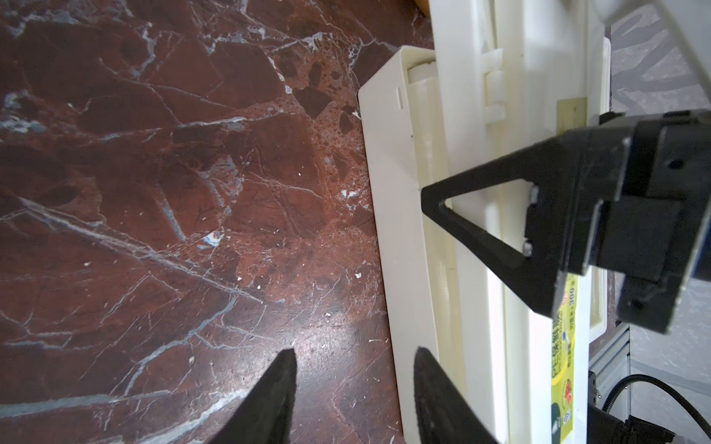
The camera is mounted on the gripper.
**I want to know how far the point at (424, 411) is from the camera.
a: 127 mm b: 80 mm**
b

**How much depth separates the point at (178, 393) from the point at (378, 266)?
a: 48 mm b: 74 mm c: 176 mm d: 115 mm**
b

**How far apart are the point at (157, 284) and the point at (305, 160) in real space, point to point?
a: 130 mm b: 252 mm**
a

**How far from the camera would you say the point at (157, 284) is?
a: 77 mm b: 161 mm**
b

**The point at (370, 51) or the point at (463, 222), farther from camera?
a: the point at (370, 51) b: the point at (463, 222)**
a

